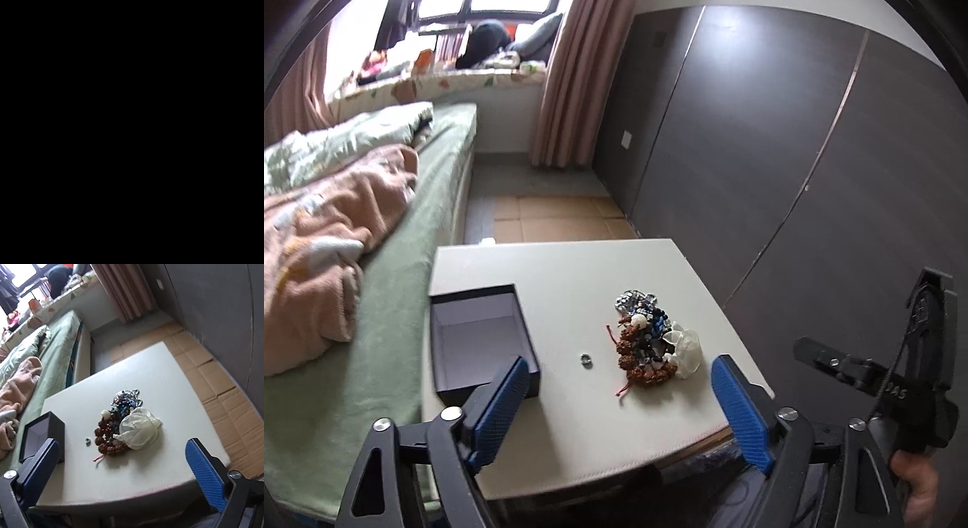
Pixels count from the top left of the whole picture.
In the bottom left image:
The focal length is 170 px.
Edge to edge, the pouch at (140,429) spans 6.6 centimeters.
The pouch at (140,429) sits 27.4 centimeters from the camera.
